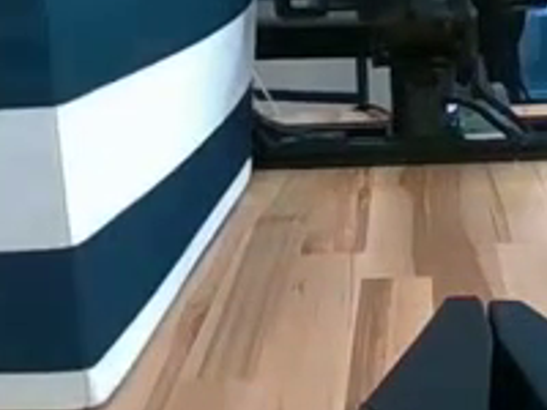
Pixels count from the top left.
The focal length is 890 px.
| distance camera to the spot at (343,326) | 50.7 cm |
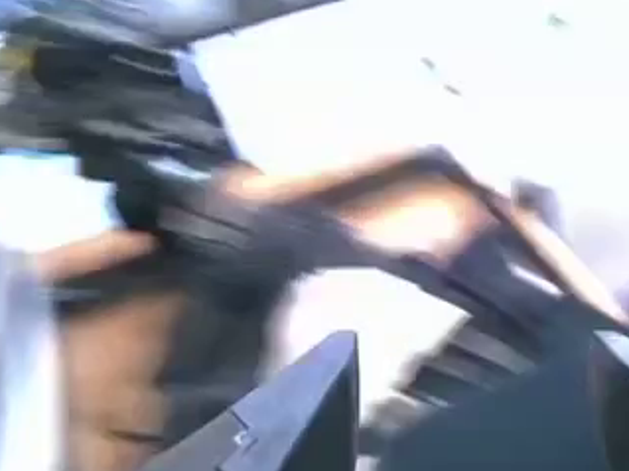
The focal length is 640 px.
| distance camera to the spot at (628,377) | 8.3 cm |
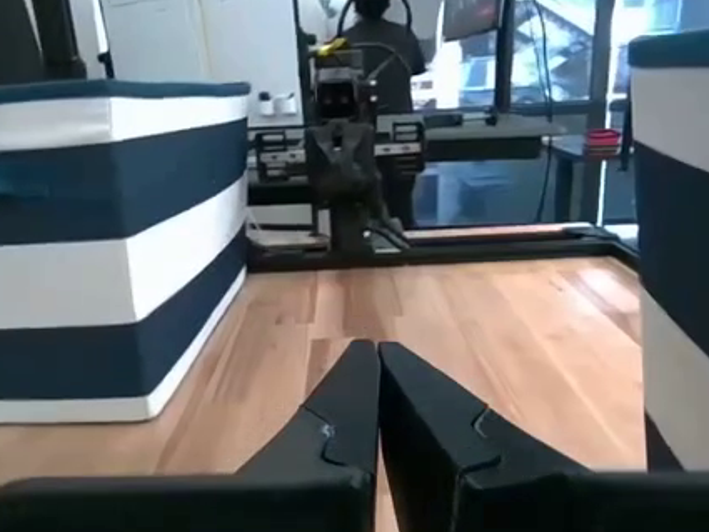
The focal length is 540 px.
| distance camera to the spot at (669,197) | 20.6 cm |
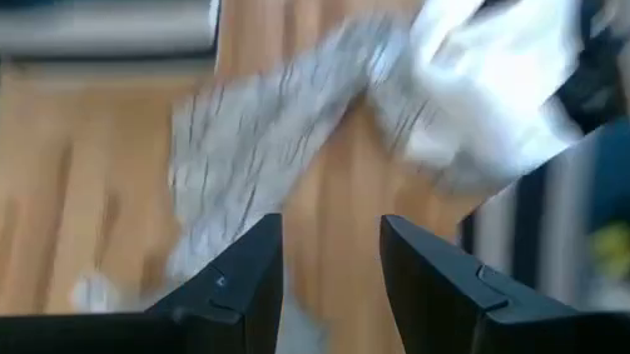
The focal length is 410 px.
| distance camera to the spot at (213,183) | 44.5 cm |
